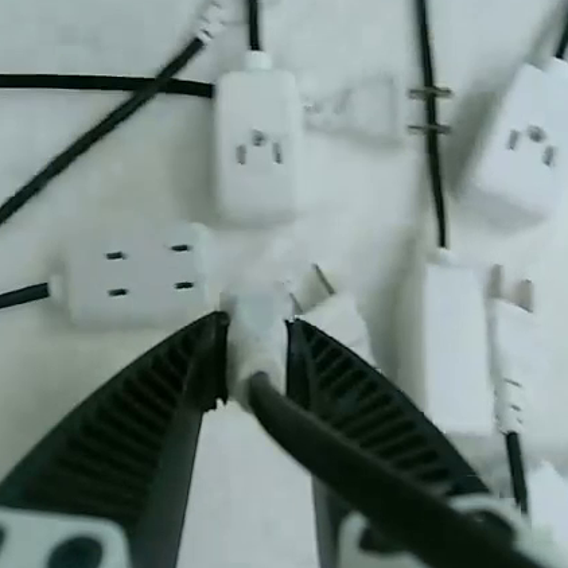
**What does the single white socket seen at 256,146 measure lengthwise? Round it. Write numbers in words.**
six centimetres

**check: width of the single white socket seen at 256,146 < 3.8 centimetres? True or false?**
true

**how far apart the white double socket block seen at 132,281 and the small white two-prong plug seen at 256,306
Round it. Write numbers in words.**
nine centimetres

